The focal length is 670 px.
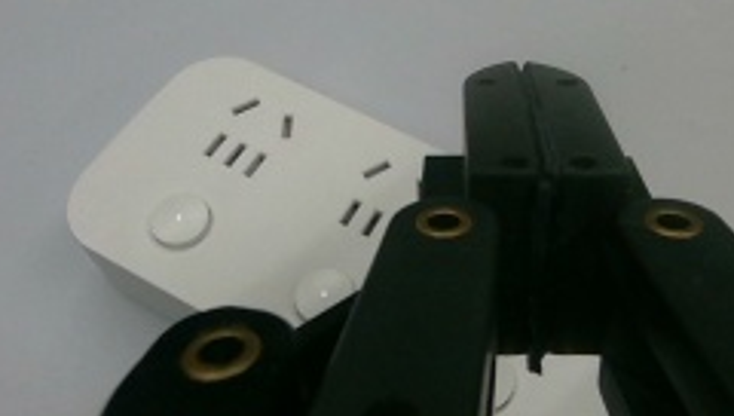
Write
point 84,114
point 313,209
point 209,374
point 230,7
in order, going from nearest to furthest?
point 209,374 → point 313,209 → point 84,114 → point 230,7

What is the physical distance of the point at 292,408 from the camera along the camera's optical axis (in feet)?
0.212

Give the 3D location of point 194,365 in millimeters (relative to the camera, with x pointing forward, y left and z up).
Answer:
(65, 15, -14)

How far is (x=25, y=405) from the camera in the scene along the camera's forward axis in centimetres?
19.0

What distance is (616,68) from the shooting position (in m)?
0.231

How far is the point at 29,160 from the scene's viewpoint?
225 millimetres

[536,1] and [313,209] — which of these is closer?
[313,209]

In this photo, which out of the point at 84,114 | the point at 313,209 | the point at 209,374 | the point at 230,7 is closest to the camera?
the point at 209,374

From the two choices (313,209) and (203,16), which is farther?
(203,16)

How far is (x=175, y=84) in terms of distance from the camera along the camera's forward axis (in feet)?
0.647

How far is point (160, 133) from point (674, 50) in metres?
0.181

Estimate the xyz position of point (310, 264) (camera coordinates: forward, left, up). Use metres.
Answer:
(0.169, 0.013, -0.014)

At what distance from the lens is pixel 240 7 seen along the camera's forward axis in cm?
25.2

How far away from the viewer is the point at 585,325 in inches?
3.34

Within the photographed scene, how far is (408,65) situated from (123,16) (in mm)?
105

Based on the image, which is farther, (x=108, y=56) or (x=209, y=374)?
(x=108, y=56)

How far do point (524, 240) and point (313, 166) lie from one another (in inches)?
4.18

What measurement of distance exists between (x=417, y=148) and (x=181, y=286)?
6.9 centimetres

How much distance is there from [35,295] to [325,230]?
8.8 centimetres

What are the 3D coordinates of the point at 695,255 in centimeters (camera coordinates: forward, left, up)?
(6.8, -3.5, -0.5)

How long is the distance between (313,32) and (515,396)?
0.152 metres

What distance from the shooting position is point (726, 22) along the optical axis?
239 millimetres

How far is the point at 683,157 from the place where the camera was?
8.36 inches
